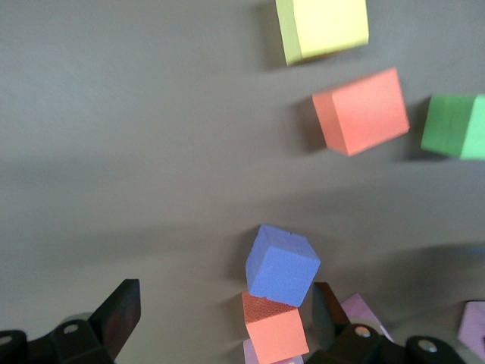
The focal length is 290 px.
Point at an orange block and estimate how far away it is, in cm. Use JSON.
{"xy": [361, 114], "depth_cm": 26.4}
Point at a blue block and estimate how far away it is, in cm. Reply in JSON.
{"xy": [283, 262], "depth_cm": 29.6}
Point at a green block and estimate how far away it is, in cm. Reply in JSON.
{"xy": [455, 121], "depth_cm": 29.2}
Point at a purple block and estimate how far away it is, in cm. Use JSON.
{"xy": [472, 329], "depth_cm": 39.7}
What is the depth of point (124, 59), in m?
0.29
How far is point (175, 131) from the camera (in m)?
0.31
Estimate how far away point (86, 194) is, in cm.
32.0
